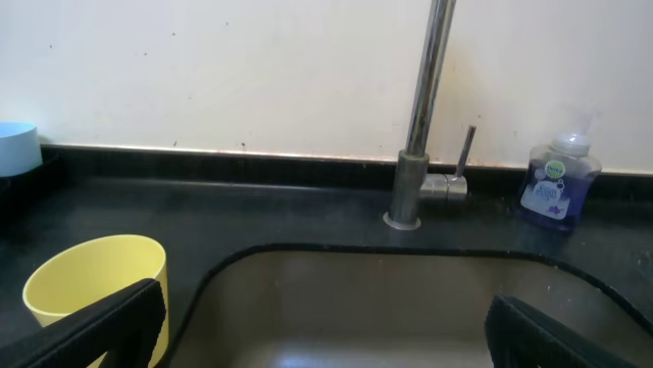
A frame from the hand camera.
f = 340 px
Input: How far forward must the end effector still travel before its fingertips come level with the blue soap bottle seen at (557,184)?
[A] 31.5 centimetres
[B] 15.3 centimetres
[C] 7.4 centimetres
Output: [A] 31.5 centimetres
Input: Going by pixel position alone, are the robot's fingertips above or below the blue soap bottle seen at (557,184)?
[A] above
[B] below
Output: [B] below
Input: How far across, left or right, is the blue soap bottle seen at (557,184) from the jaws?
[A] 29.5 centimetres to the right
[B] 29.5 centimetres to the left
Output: [A] 29.5 centimetres to the right
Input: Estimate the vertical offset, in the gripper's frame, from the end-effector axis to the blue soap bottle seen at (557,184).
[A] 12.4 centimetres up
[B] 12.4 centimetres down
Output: [B] 12.4 centimetres down
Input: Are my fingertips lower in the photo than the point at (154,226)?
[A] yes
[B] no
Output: [A] yes
